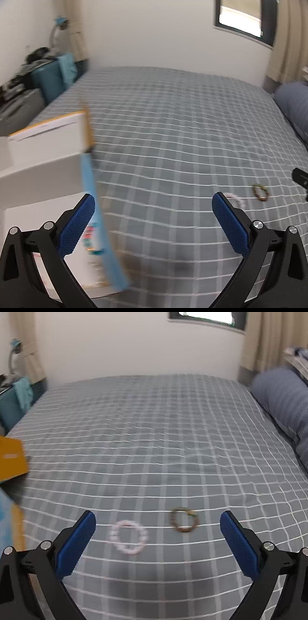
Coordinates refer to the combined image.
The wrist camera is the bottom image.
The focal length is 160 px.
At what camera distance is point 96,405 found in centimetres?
71.8

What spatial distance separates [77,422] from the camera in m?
0.615

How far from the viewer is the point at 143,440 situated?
1.646ft

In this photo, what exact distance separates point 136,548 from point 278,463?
509 millimetres

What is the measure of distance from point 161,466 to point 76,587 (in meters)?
0.353

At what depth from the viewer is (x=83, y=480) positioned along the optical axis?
1.256ft

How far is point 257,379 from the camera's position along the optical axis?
0.642 m

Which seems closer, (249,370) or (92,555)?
(92,555)

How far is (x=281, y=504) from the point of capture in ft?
0.972

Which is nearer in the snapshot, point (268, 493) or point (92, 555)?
point (92, 555)

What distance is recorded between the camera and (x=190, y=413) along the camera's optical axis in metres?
0.627

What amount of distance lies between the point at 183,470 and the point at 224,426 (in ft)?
1.003

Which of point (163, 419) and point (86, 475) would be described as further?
point (163, 419)

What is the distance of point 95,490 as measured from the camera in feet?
1.179

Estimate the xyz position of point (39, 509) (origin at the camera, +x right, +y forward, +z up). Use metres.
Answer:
(-0.295, 0.309, -0.107)

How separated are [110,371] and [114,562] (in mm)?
1062

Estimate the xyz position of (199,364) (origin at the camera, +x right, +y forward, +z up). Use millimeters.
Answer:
(281, 817, 650)

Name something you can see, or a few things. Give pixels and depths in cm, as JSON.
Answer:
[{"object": "grey checked bedspread", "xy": [155, 446], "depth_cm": 48.0}]
